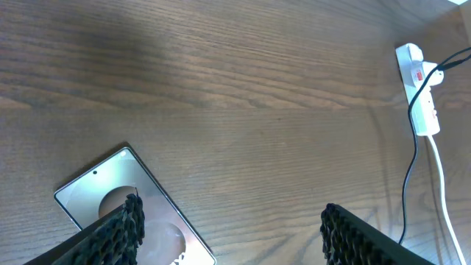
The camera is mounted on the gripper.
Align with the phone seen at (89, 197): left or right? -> left
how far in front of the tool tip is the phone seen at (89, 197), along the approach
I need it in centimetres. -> 10.3
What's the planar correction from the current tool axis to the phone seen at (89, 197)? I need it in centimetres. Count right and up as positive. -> -13.9, -8.2
